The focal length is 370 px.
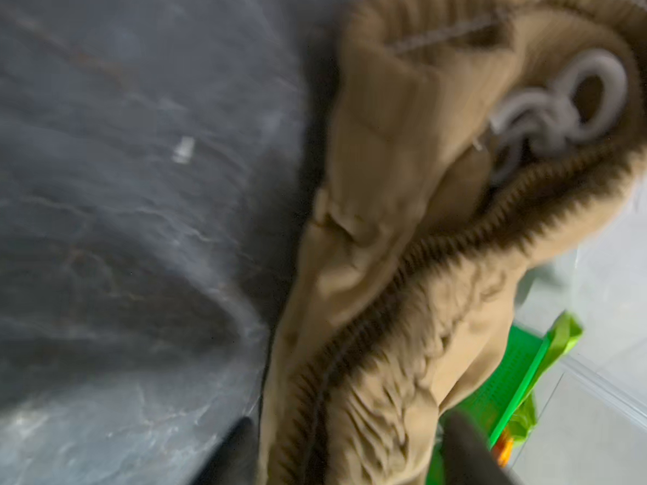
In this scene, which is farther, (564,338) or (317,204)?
(564,338)

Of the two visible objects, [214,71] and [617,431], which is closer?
[214,71]

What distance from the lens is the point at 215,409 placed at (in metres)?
0.114

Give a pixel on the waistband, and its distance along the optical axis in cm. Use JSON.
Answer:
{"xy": [392, 315], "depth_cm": 8.9}

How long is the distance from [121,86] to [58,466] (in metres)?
0.073

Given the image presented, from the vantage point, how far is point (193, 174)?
0.227 ft

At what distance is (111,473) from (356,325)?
0.220 ft

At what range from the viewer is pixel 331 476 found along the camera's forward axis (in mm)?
89

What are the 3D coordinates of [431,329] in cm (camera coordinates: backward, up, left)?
(-8.8, -1.9, -2.6)

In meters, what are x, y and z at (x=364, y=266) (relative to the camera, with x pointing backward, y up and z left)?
(-0.088, -0.005, -0.010)

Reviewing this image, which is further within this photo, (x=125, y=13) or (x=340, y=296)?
(x=340, y=296)

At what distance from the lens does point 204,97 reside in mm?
63

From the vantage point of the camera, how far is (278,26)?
67 mm

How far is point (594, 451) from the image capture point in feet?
2.544

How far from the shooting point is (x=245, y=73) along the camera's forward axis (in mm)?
67

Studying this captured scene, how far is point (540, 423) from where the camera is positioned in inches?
32.63

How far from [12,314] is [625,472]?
106.6cm

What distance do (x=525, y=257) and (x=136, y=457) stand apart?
10.8 centimetres
